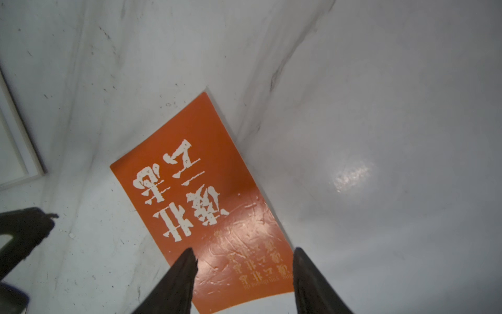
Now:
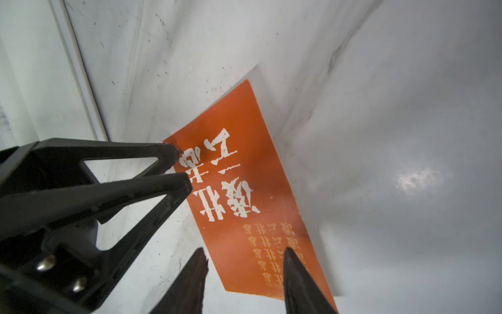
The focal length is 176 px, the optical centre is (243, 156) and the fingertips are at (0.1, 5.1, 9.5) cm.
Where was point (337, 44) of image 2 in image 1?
[275, 68]
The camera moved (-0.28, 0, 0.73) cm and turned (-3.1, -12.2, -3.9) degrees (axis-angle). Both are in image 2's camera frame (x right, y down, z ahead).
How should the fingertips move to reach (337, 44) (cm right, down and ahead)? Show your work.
Match in image 1: (275, 68)
Lens distortion: small, but non-square pixels can throw off triangulation
Depth ≈ 8.2 cm
Right of the camera ≈ 4.4 cm
Down from the camera ≈ -4.9 cm
From the fingertips = (right, down, depth) - fingertips = (4.4, -4.9, 8.2) - (0.1, 5.1, 9.5) = (4.3, -10.0, -1.3) cm
Between the fingers? no
